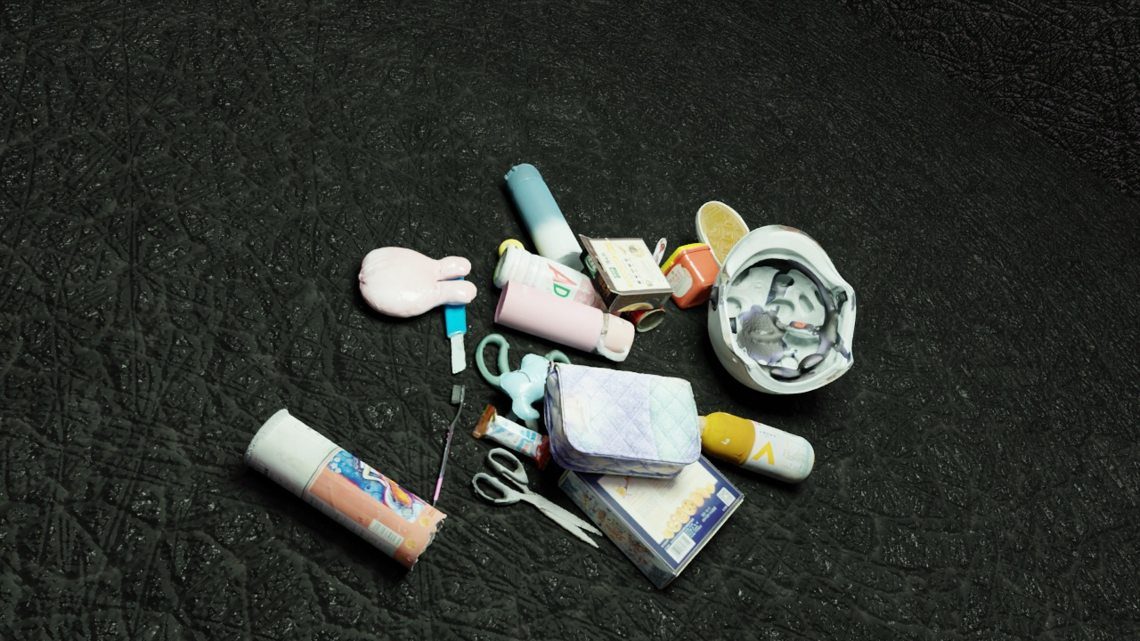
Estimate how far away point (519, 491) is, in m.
1.00
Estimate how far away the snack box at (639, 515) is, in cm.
105.3
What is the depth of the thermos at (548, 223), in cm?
132.2
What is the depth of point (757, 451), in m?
1.12
